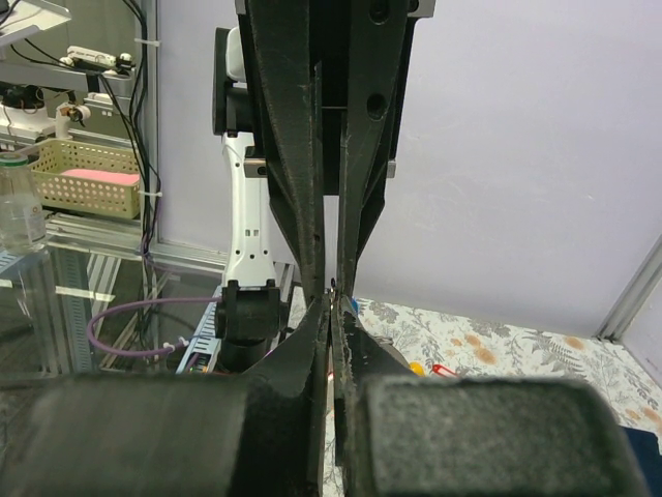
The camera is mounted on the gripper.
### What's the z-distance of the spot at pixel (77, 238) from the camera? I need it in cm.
78.5

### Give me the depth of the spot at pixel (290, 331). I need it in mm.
668

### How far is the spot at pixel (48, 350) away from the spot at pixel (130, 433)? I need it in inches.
25.6

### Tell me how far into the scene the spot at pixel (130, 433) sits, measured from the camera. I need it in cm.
3.1

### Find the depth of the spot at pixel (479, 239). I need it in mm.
816

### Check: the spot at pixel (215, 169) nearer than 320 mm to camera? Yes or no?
no

